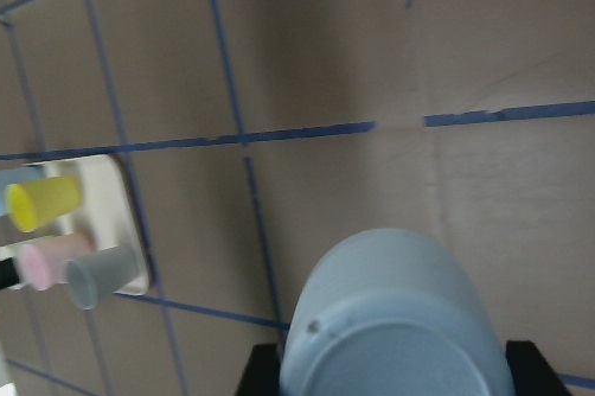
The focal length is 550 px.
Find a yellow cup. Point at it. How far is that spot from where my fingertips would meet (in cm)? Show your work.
Where the fingertips would meet: pixel (391, 369), depth: about 16.0 cm
Yellow cup: pixel (36, 203), depth: about 72.3 cm
Ahead = object depth - fingertip depth = 72.3 - 16.0 = 56.3 cm
Right of the fingertips: about -42.5 cm
Down from the fingertips: about -1.5 cm
Distance = sqrt(ahead^2 + right^2 + down^2) = sqrt(56.3^2 + (-42.5)^2 + (-1.5)^2) = 70.6 cm
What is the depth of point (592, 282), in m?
0.438
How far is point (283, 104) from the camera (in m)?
0.550
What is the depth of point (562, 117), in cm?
41.8
